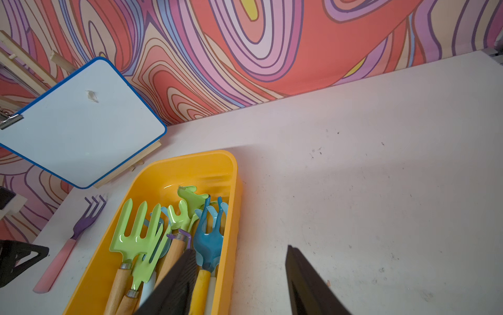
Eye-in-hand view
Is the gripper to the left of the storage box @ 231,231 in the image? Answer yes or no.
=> No.
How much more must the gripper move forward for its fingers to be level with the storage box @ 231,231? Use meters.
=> Roughly 0.119 m.
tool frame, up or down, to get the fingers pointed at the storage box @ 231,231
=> Down.
